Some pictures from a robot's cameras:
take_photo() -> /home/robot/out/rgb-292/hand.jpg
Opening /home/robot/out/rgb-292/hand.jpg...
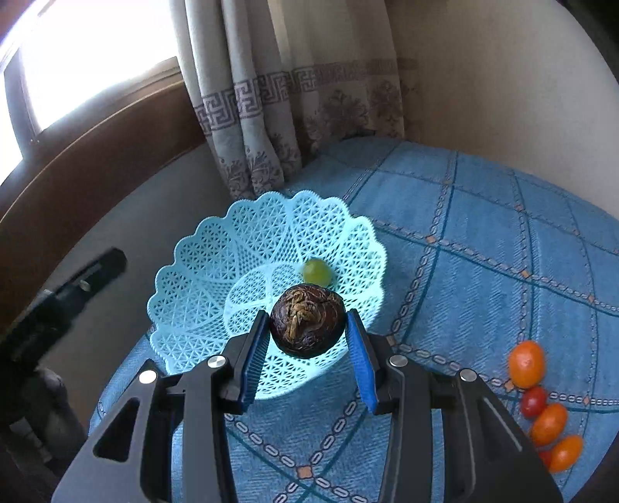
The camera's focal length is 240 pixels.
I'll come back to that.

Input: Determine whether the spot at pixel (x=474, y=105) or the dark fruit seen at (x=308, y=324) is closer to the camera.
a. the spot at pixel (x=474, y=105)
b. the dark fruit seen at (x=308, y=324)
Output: b
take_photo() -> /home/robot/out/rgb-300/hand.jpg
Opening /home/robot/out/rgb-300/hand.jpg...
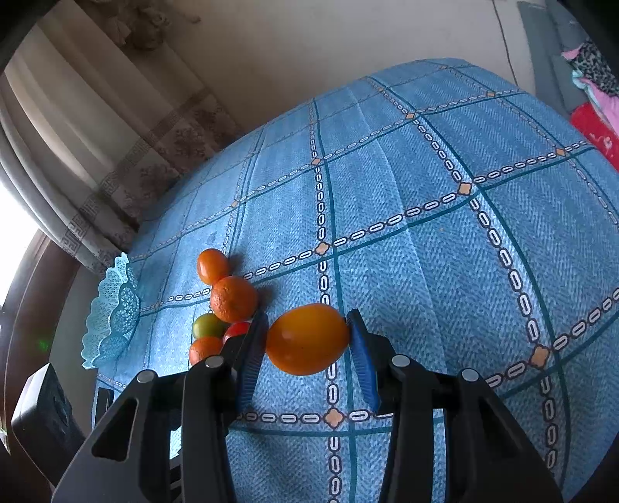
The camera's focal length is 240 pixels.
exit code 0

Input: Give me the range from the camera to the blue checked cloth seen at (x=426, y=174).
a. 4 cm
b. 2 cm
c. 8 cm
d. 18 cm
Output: d
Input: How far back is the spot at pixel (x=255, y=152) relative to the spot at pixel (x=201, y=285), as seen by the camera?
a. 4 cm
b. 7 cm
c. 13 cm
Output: c
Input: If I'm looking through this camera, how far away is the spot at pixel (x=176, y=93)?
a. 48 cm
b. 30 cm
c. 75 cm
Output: c
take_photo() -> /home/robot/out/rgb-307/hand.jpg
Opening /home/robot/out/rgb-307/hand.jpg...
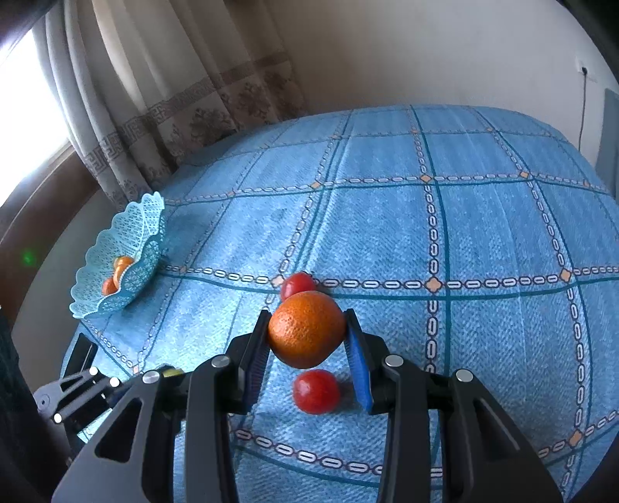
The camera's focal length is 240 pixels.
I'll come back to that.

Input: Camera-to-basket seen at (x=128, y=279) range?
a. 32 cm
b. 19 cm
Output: b
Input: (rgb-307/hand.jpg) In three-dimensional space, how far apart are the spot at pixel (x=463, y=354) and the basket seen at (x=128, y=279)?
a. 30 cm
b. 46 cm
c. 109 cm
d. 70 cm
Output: a
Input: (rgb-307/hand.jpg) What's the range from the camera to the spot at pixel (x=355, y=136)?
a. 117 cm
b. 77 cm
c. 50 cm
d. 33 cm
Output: d
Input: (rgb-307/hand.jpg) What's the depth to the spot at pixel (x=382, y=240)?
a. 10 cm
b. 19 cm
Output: b
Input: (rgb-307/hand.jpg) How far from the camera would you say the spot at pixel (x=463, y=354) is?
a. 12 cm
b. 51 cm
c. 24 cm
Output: a
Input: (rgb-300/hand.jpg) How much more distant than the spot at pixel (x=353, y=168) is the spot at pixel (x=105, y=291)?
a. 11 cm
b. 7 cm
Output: a
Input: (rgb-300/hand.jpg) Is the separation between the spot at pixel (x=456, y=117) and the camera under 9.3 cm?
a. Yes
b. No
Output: b
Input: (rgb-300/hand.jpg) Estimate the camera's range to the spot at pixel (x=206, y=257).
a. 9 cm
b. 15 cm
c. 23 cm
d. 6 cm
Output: c
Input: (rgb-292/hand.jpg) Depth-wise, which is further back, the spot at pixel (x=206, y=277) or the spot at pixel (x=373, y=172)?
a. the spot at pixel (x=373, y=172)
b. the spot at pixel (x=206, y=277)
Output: a
